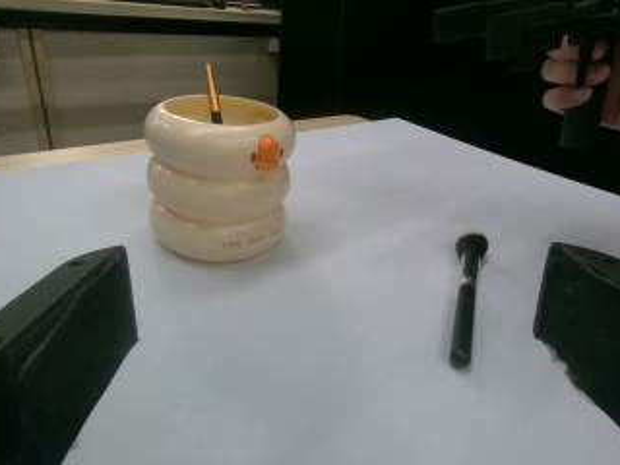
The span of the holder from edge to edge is 0.096 meters.
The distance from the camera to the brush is 0.282 meters.
